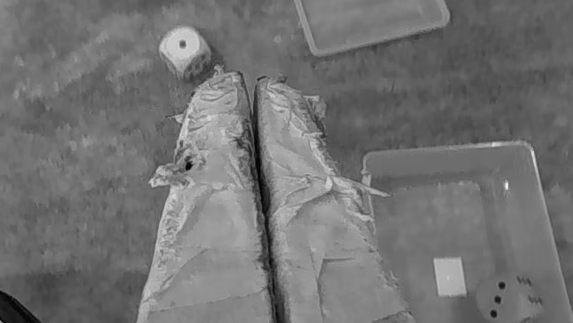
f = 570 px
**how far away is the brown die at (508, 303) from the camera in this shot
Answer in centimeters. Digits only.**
62.6

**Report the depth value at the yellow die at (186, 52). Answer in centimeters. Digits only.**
69.3

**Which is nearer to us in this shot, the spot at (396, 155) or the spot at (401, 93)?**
spot at (396, 155)

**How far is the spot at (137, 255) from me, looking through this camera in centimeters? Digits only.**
67.4

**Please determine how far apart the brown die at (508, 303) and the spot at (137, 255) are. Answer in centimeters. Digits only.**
40.6

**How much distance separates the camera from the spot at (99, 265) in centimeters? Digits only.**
66.8

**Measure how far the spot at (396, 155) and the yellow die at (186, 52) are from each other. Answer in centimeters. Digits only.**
27.9

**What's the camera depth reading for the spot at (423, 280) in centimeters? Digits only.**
68.3

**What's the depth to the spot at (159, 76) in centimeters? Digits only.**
73.8

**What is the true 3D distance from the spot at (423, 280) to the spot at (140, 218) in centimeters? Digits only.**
33.7

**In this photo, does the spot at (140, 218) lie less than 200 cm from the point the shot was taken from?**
Yes

